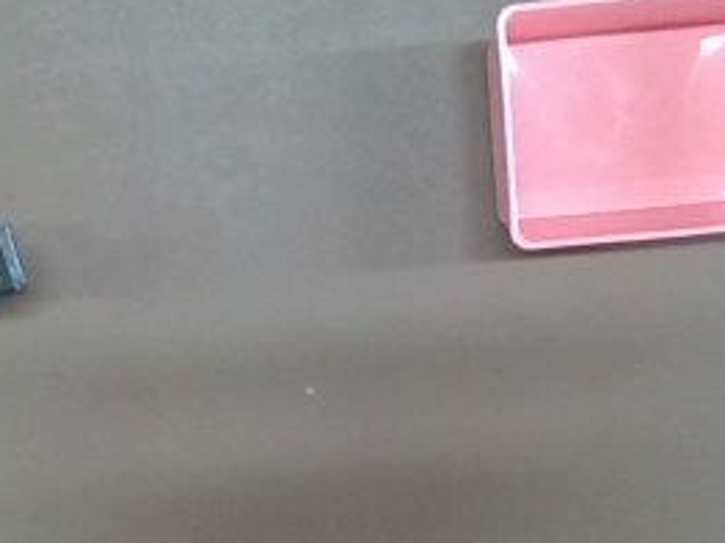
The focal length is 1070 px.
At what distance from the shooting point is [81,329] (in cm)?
55.2

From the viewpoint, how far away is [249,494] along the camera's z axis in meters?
0.566

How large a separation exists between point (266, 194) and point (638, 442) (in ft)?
0.776

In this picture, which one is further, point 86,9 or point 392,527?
point 392,527

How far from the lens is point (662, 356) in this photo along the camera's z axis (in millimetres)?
574

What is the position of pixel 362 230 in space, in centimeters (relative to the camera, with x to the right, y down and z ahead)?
(-0.1, -2.1, 55.8)

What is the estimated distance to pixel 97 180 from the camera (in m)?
0.546

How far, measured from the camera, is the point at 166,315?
0.554 meters

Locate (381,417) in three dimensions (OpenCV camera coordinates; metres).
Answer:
(0.009, 0.078, 0.567)

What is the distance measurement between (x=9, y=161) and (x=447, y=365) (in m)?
0.252

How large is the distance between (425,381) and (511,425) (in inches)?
2.03

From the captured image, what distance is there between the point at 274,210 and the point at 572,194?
6.01 inches

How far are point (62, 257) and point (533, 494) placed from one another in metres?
0.280

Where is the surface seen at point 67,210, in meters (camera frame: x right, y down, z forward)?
(-0.154, -0.031, 0.546)

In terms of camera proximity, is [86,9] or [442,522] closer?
[86,9]

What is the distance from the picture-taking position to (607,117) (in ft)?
1.829

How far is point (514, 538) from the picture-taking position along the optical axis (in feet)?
1.895

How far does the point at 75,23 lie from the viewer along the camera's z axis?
0.538 meters

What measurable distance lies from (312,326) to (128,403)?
10.6 centimetres

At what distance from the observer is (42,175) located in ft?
1.783
